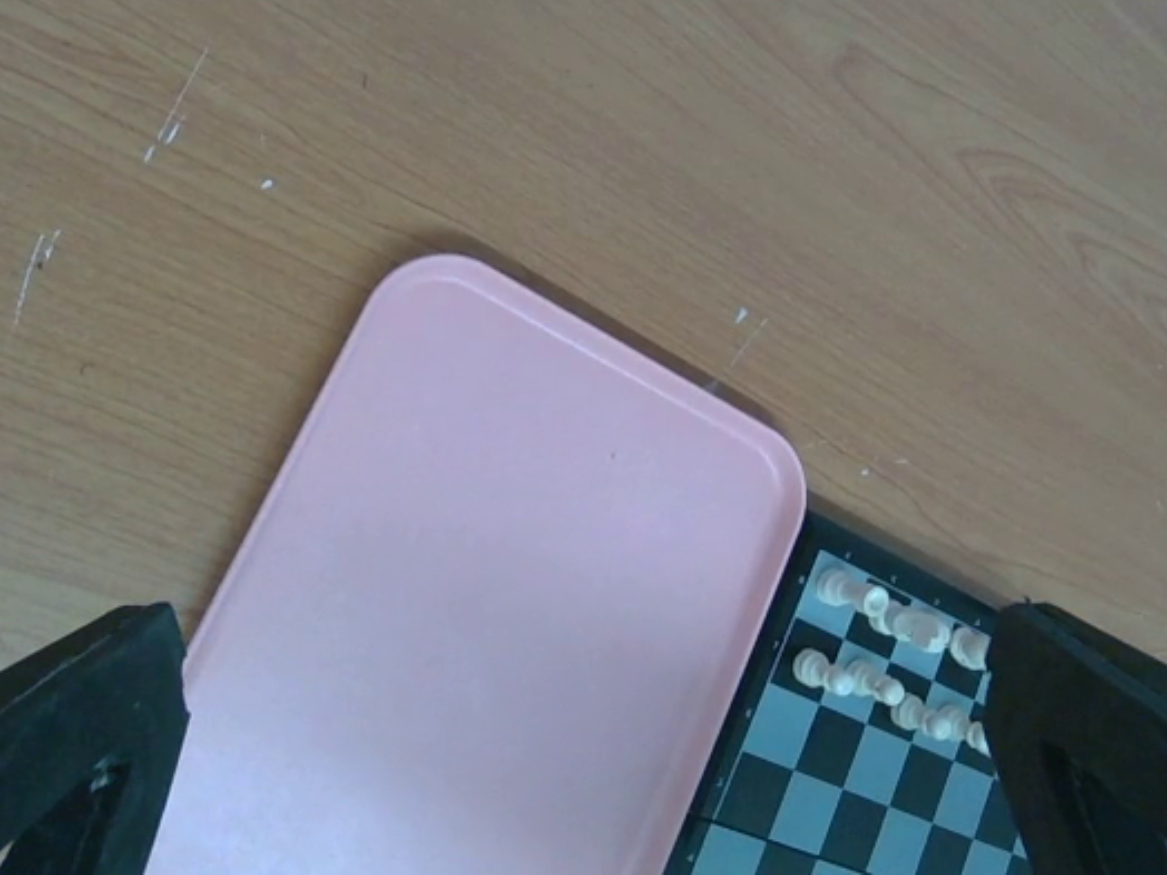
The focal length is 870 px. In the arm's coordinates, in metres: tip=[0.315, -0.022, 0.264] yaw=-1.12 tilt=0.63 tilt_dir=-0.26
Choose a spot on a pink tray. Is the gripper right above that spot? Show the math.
Pink tray: at (471, 646)
Spot straight below the gripper: (299, 458)
Error right in the picture ~ 0.066 m
Error up in the picture ~ -0.077 m
Picture right, in the arm's axes = (cos(yaw), sin(yaw)) = (cos(-1.12), sin(-1.12)) = (0.436, -0.900)
Picture up, in the arm's axes = (-sin(yaw), cos(yaw)) = (0.900, 0.436)
Move = error right * picture right + error up * picture up = 0.066 * (0.436, -0.900) + (-0.077) * (0.900, 0.436) = (-0.041, -0.093) m
Target = tip + move = (0.315, -0.022) + (-0.041, -0.093) = (0.274, -0.115) m
Distance to move = sqrt((-0.041)**2 + (-0.093)**2) = 0.102 m
Lined up (within 0.02 m)? 0.102 >= 0.02, so no
